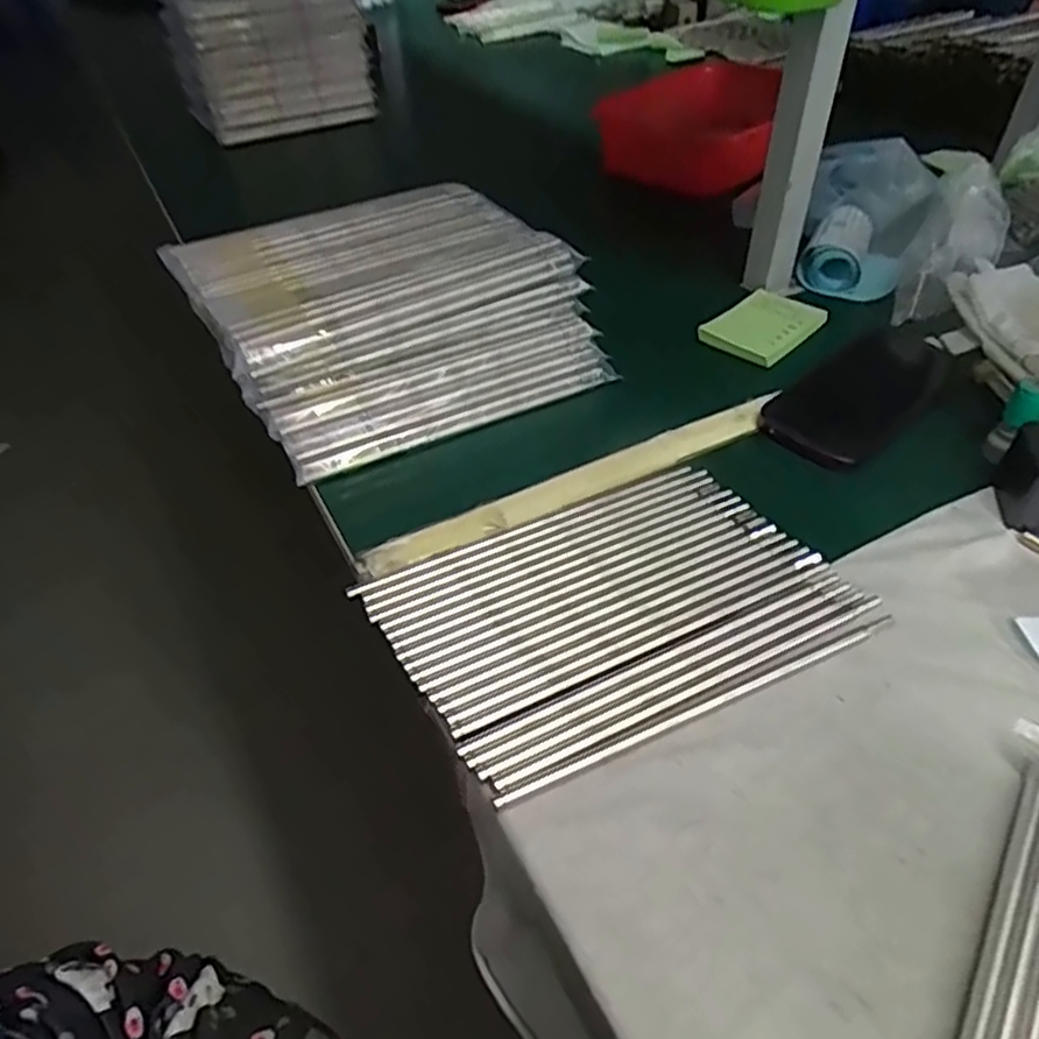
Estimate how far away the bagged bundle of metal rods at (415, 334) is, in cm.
58.9
